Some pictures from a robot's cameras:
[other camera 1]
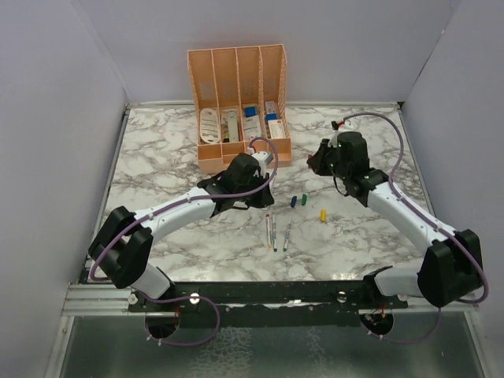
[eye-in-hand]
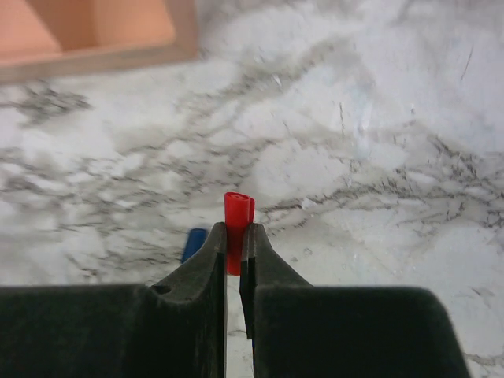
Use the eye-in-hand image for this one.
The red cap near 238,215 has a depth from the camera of 14 centimetres.
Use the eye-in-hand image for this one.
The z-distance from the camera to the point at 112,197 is 26 centimetres.
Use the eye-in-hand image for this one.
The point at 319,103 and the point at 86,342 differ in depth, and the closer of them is the point at 86,342.
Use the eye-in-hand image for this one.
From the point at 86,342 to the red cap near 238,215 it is 11 centimetres.
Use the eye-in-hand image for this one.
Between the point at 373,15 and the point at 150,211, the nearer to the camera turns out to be the point at 373,15.
